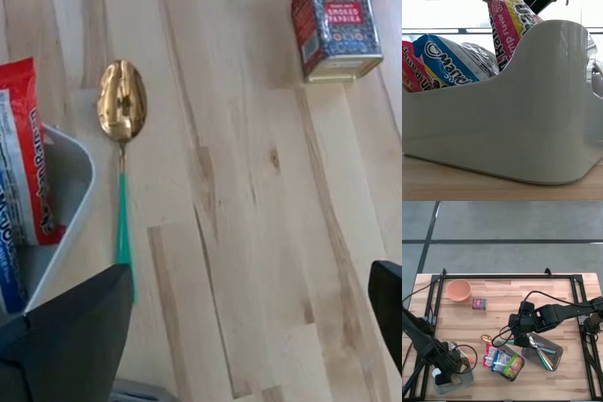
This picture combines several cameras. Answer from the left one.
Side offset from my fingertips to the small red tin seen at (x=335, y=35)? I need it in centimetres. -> right: 8.9 centimetres
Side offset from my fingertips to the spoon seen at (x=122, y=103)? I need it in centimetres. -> left: 9.3 centimetres
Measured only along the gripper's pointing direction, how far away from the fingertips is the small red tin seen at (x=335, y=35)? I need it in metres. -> 0.294 metres
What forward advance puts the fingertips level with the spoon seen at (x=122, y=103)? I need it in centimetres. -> 24.0 centimetres
